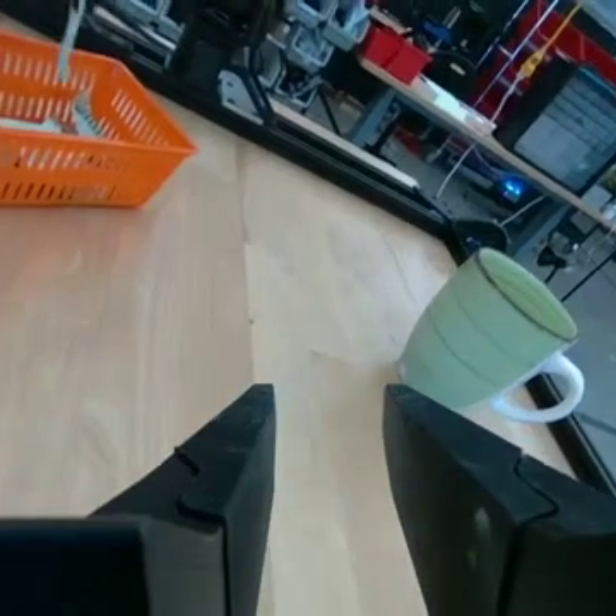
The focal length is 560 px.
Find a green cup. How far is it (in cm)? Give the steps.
Pixel: (497, 331)
Edges: (429, 305), (582, 392)
Apparent span = √((582 - 429)² + (392 - 305)²) = 176 px
Physical span ≈ 11.3 cm
Distance = focal length × physical span / apparent span = 560 × 11.3 / 176 = 36.0 cm
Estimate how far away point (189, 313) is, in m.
0.337
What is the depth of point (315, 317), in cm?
41.3
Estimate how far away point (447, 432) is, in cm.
8.2
